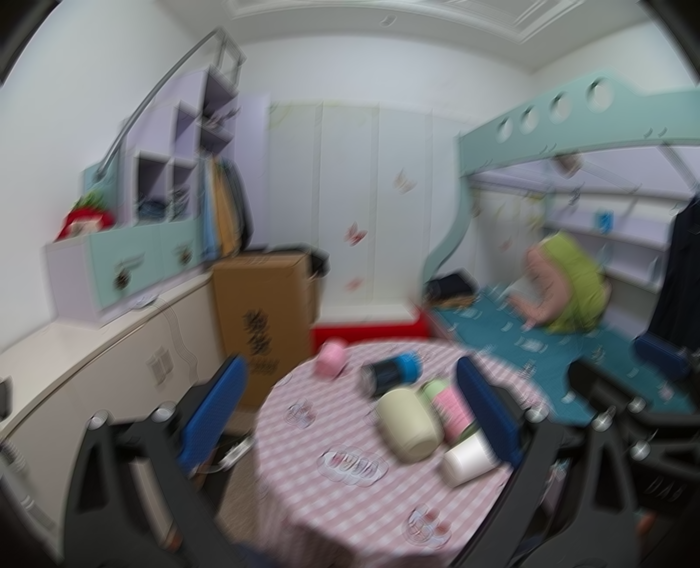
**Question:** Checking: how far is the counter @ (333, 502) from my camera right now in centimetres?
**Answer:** The photo places the counter @ (333, 502) at a depth of 26cm.

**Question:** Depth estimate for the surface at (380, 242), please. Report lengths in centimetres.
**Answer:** From the viewpoint of this photo, the surface at (380, 242) is 188cm away.

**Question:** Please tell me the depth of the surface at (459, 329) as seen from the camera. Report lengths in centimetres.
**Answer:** The distance between the lens and the surface at (459, 329) is 140cm.

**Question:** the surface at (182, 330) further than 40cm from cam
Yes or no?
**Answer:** yes

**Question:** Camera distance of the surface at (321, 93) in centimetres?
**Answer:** The surface at (321, 93) is at a depth of 159cm.

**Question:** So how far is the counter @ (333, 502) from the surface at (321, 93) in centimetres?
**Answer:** Going straight from the counter @ (333, 502) to the surface at (321, 93) covers 212cm.

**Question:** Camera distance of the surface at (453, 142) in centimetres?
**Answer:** In this image, the depth of the surface at (453, 142) is roughly 172cm.

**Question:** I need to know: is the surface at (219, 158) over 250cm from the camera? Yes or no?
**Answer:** no

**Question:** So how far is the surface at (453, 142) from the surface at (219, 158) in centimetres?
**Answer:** The actual distance between the surface at (453, 142) and the surface at (219, 158) is close to 170cm.

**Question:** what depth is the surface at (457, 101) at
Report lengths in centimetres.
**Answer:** The surface at (457, 101) sits 165cm from the camera.

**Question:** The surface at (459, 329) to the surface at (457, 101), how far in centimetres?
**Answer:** The direct distance between the surface at (459, 329) and the surface at (457, 101) works out to 172cm.

